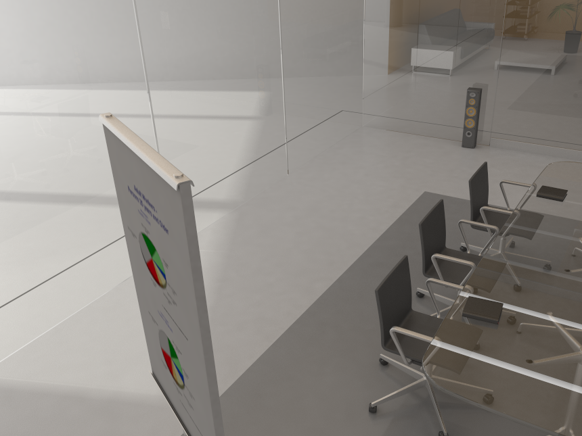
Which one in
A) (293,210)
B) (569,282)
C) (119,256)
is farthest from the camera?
(293,210)

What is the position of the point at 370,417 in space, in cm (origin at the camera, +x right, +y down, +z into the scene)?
(46, 116, 347)

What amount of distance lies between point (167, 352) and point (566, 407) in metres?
1.70

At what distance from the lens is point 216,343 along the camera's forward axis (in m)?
4.15

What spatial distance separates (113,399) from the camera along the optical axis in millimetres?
3717

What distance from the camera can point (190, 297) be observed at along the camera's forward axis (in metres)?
1.58

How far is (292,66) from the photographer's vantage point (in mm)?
6349

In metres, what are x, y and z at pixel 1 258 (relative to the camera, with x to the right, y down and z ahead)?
(-1.88, 0.26, 3.93)

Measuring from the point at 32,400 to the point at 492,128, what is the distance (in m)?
5.69

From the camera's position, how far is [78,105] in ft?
13.7

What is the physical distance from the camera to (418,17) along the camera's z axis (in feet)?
23.2

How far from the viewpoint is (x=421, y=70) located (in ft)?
24.0

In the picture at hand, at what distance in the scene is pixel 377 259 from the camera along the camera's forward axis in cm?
502

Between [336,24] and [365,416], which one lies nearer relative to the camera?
[365,416]

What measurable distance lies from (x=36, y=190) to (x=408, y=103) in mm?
4942

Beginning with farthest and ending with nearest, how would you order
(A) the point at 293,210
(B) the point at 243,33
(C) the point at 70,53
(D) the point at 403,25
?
(D) the point at 403,25 → (A) the point at 293,210 → (B) the point at 243,33 → (C) the point at 70,53

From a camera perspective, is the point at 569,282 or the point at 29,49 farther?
the point at 29,49

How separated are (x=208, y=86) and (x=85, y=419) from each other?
295cm

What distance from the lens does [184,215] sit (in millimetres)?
1433

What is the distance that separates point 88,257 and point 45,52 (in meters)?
1.51

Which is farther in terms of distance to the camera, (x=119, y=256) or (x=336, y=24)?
(x=336, y=24)

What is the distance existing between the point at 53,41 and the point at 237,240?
7.50 feet

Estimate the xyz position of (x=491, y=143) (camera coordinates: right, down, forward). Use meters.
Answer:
(2.42, -0.90, 7.20)
